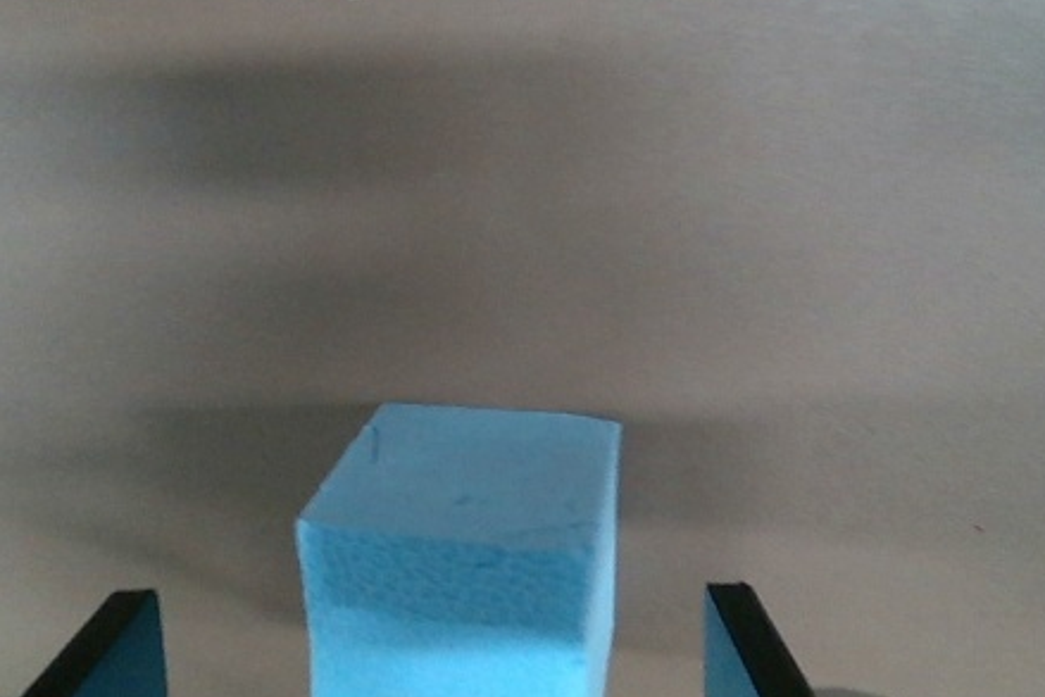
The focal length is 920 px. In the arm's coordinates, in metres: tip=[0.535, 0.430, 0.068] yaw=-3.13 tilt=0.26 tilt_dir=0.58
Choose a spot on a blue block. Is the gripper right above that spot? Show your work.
Blue block: at (462, 633)
Where the gripper would land: (437, 603)
Error right in the image ≈ 0.005 m
Error up in the image ≈ -0.005 m
Image right, in the arm's axes = (cos(yaw), sin(yaw)) = (cos(-3.13), sin(-3.13)) = (-1.000, -0.012)
Image up, in the arm's axes = (-sin(yaw), cos(yaw)) = (0.012, -1.000)
Move = error right * image right + error up * image up = 0.005 * (-1.000, -0.012) + (-0.005) * (0.012, -1.000) = (-0.005, 0.005) m
New position = tip + move = (0.535, 0.430) + (-0.005, 0.005) = (0.530, 0.435) m
Distance to move = sqrt((-0.005)^2 + 0.005^2) = 0.007 m
Lined up (within 0.02 m)? 0.007 < 0.02, so yes
